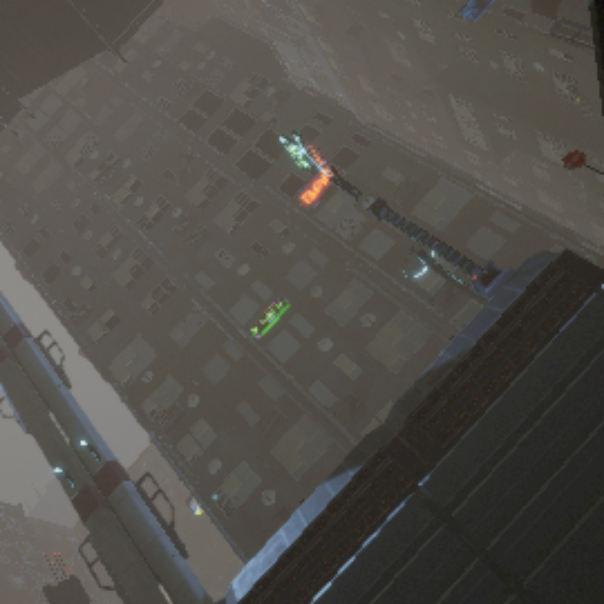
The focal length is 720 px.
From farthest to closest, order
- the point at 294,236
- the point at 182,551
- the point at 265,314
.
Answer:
1. the point at 294,236
2. the point at 265,314
3. the point at 182,551

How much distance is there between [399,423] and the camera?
58.4ft

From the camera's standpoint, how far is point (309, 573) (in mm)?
16739

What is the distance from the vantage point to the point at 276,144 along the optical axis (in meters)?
36.6

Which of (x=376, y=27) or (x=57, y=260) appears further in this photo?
(x=376, y=27)

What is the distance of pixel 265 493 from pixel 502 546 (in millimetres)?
14709

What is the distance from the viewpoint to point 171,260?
35767mm

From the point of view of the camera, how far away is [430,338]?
1186 inches

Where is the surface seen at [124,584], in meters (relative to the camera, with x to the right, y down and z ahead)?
(-5.86, 9.17, 22.95)

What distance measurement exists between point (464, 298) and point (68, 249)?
74.4ft

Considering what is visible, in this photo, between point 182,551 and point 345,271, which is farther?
point 345,271

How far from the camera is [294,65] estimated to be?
60360 millimetres

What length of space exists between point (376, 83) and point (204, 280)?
2339 centimetres

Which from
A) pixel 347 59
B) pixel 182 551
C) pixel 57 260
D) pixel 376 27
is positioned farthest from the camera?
pixel 347 59

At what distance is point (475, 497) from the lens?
15.6 metres

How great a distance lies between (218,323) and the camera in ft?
113

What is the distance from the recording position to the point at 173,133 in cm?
4243

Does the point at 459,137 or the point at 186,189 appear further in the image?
the point at 459,137

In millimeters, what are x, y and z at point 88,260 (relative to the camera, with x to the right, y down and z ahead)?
(-12369, -2406, 40034)

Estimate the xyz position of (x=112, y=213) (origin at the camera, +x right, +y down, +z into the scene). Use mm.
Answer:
(-11365, -5284, 41590)

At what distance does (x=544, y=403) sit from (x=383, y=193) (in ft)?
64.8

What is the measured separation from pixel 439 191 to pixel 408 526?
66.5 feet

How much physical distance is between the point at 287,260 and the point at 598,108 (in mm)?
15683
